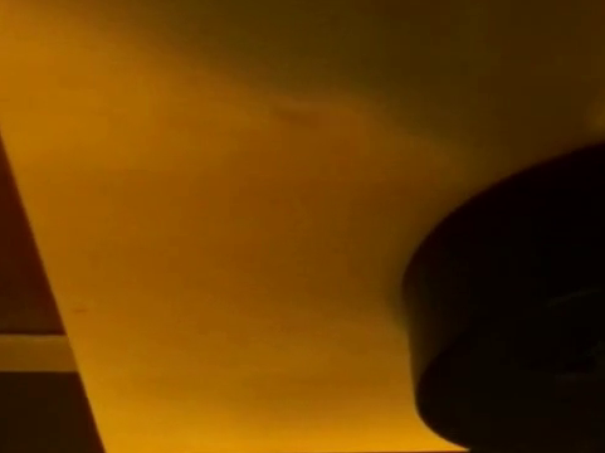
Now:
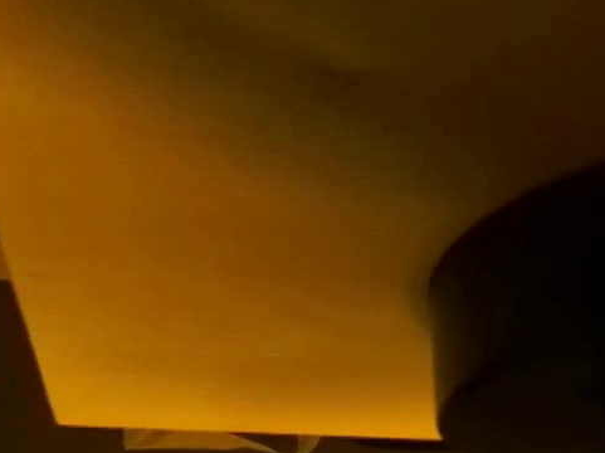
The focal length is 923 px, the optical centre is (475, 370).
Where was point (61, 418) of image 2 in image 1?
[110, 451]
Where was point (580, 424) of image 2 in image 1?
[536, 396]
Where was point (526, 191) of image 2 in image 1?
[464, 201]
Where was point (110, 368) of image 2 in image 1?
[150, 395]
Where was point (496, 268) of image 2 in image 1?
[446, 265]
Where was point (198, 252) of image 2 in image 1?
[210, 277]
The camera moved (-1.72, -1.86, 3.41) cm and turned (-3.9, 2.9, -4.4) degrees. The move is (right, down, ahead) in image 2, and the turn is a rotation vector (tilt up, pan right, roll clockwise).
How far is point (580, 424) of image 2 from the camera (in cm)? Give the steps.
In image 1: (536, 396)
Lens distortion: small
Corrected for the turn = (536, 396) rotated by (3.9, -2.9, 4.4) degrees = (489, 336)
Parallax in x = 489 - 580 = -91 px
Pixels from centre = 489 - 475 = 14 px
Depth = (focal length × move right - pixels from centre × move ahead) / parallax = (923 × (-1.72) - 14 × 3.41) / (-91) = (-1587.56 - 47.74) / (-91) = -1635.3 / (-91) = 18.0 cm
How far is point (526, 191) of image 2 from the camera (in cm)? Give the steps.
In image 1: (464, 201)
Lens distortion: small
Corrected for the turn = (464, 201) rotated by (3.9, -2.9, 4.4) degrees = (432, 133)
Parallax in x = 432 - 526 = -94 px
Pixels from centre = 432 - 475 = -43 px
Depth = (focal length × move right - pixels from centre × move ahead) / parallax = (923 × (-1.72) - (-43) × 3.41) / (-94) = (-1587.56 - (-146.63)) / (-94) = -1440.93 / (-94) = 15.3 cm
